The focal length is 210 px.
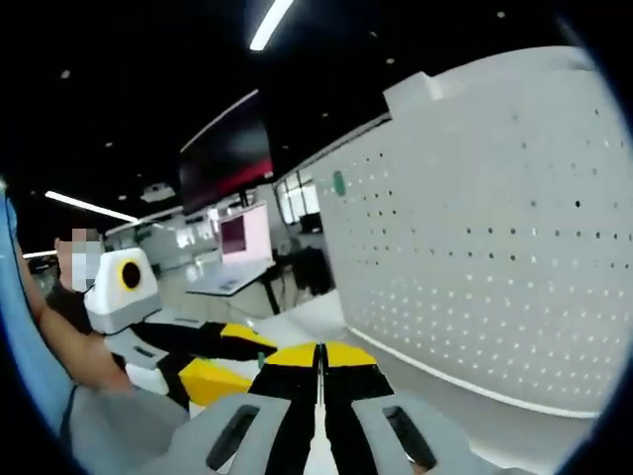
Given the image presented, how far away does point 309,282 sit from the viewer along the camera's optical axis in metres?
2.82

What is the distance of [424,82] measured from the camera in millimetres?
1743

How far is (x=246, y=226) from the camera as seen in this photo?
0.85m

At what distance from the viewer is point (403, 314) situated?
29.6 cm

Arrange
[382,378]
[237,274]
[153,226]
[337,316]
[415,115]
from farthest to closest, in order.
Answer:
[153,226], [237,274], [337,316], [415,115], [382,378]

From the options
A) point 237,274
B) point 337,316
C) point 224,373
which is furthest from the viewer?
point 237,274

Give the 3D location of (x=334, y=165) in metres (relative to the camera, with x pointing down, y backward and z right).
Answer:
(-0.137, -0.341, 0.024)

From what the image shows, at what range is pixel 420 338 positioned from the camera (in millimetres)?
271

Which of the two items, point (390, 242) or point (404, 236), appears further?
point (390, 242)

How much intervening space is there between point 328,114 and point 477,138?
11.929 ft

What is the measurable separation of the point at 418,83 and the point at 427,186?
9.030ft

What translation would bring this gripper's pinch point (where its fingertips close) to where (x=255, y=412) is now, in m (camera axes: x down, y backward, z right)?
(-0.003, 0.079, -0.032)

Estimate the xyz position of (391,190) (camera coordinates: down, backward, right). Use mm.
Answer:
(-72, -257, 92)

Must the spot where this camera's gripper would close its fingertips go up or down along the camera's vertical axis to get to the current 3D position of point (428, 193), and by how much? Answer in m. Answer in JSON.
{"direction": "up", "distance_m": 0.114}

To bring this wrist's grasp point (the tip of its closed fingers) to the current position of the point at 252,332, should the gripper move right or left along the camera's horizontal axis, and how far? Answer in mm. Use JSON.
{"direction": "left", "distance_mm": 68}

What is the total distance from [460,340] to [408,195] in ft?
0.66

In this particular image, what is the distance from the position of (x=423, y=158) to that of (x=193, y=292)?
0.83 metres

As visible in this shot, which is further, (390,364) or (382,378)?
(390,364)

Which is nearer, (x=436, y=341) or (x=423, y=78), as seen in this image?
(x=436, y=341)

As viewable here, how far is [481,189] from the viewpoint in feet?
0.51

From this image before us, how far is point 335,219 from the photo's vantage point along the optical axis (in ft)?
1.26

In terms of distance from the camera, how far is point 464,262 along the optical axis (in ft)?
0.63

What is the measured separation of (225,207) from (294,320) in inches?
217.31

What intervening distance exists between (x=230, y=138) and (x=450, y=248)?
0.76 m

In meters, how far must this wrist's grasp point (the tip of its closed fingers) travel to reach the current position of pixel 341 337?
0.34

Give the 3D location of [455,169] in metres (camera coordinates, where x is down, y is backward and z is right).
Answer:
(-0.078, -0.173, 0.138)

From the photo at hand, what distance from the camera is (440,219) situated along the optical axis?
20.7 centimetres
